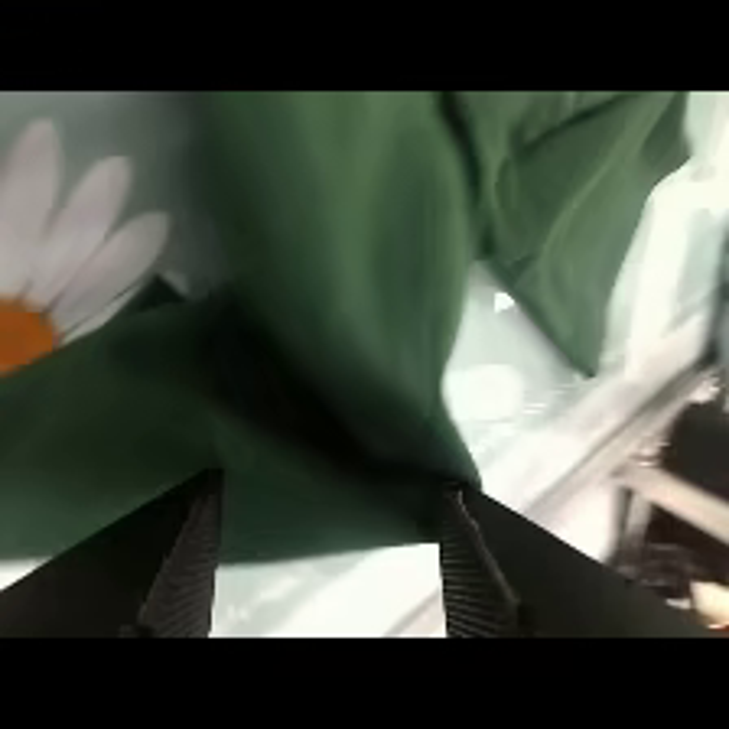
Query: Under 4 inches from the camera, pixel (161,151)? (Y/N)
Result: N
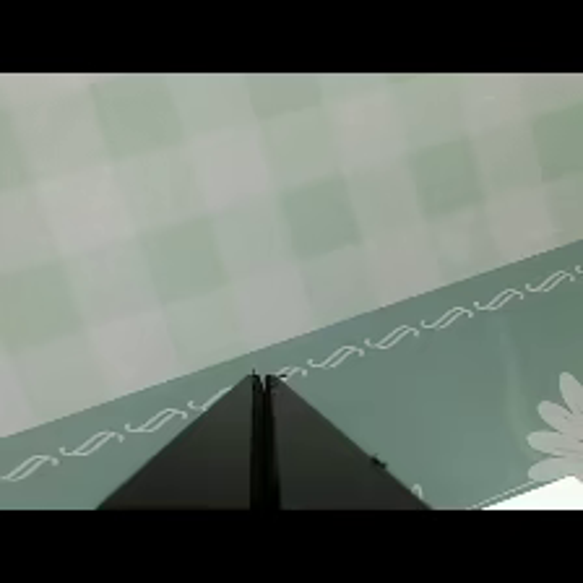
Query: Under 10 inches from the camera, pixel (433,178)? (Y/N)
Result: N
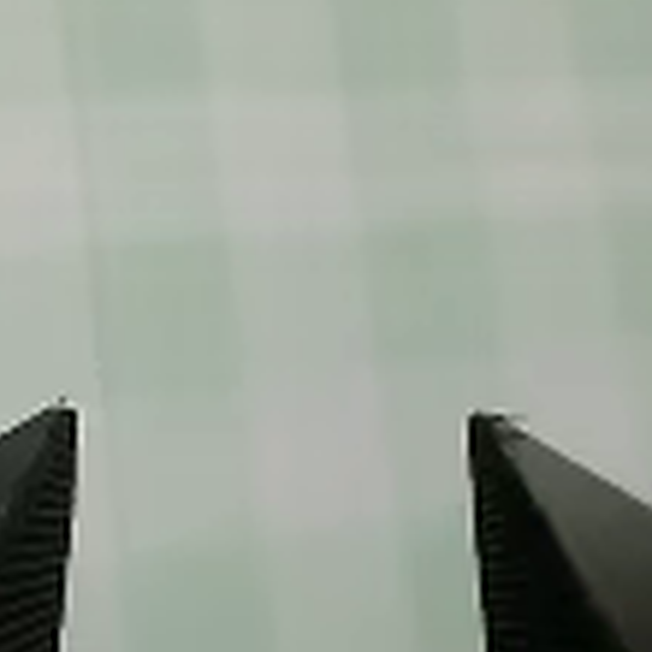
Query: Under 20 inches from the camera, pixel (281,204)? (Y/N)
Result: Y
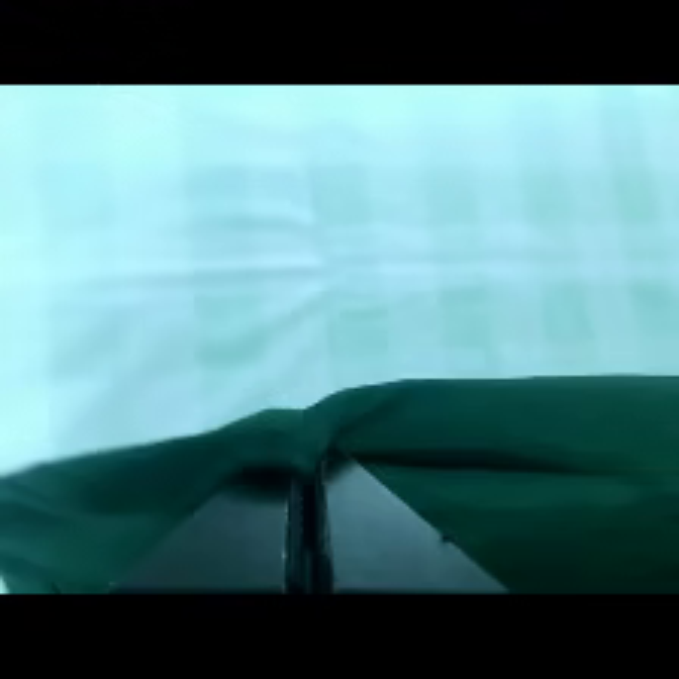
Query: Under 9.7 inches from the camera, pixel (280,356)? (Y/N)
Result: N
